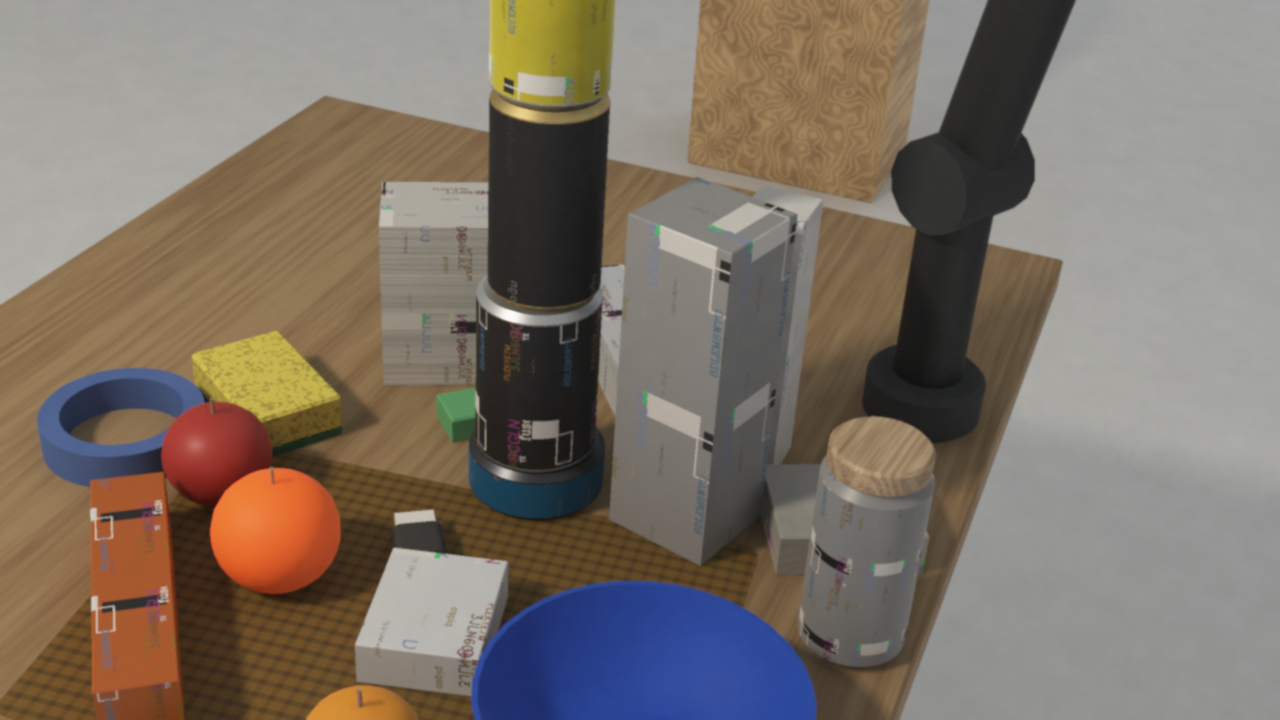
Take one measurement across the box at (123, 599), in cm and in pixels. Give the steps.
Physical span ~ 4.3 cm
Opposite edges: (91, 602), (175, 595)
Apparent span = sqrt((175 - 91)**2 + (602 - 595)**2) = 84 px
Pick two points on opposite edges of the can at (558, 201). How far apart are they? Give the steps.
Physical span ~ 6.5 cm
Opposite edges: (488, 198), (604, 203)
Apparent span = sqrt((604 - 488)**2 + (203 - 198)**2) = 116 px
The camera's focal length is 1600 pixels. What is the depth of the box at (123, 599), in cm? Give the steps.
Depth = focal length * physical span / apparent span = 1600 * 4.3 / 84 = 81.9 cm
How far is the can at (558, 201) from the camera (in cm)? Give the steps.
Depth = focal length * physical span / apparent span = 1600 * 6.5 / 116 = 89.7 cm
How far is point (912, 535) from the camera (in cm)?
83.7
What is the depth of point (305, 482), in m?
0.896
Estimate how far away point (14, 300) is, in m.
1.166
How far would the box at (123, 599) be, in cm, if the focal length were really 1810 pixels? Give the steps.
Depth = focal length * physical span / apparent span = 1810 * 4.3 / 84 = 92.7 cm
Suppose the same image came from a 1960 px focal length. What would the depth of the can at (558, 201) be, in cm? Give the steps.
Depth = focal length * physical span / apparent span = 1960 * 6.5 / 116 = 109.8 cm
